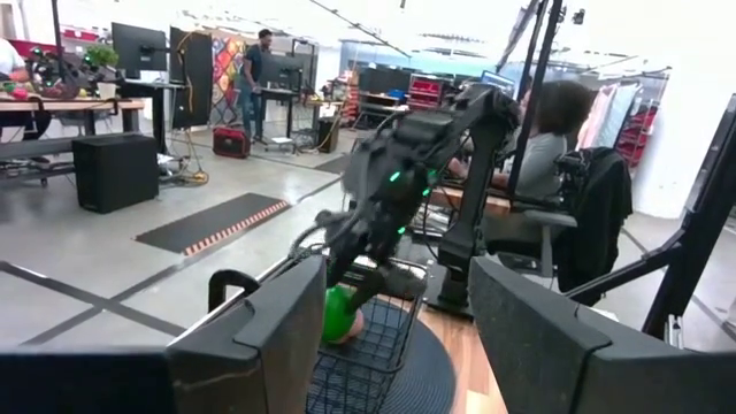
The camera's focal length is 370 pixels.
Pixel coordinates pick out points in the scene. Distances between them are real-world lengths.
distance pixel x=715, y=28 and pixel x=188, y=288
Reply in plain English.
Best guess: 19.5 ft.
Report the depth value at pixel x=715, y=28. Reply in plain English.
Maybe 13.7 ft.
Taking pixel x=136, y=189 as the closer one, how much farther is pixel x=389, y=35? Reply in plain English.
Something like 7.0 ft.
Measure how far pixel x=389, y=35 and pixel x=345, y=59 are from each other. Reply in plain English.
~2.5 ft
When you look at this picture and think about how far things are from the camera, which would you say is nearer, pixel x=188, y=288 or pixel x=317, y=365? Reply in plain English.
Closer: pixel x=317, y=365
quick q: pixel x=345, y=59 under 40 ft from the cam? Write 1 for yes and 0 for no.
1
Tell me how far it is between pixel x=490, y=99 and pixel x=136, y=189. Reply in plain English.
I get 11.8 ft.
Please report the distance between the lens and pixel x=490, y=99. Reply in plain English.
It's about 1.7 ft away.
